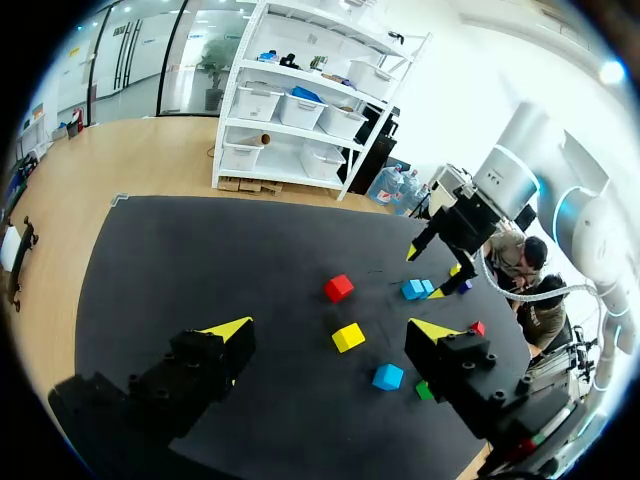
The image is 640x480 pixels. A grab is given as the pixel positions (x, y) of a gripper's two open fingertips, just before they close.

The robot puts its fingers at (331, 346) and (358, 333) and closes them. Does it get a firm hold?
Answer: Yes

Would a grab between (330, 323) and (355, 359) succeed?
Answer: Yes

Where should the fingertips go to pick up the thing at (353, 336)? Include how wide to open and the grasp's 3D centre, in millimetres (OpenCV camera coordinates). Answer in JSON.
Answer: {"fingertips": [[337, 325], [349, 355]], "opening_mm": 49, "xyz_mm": [20, 140, 284]}

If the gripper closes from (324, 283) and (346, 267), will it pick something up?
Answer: No

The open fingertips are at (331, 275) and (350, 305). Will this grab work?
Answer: Yes

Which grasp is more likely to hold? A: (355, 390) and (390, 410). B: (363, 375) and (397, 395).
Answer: B

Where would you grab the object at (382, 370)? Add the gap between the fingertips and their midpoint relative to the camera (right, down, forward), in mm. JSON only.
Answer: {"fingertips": [[372, 397], [393, 360]], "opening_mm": 74, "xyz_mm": [81, 200, 261]}

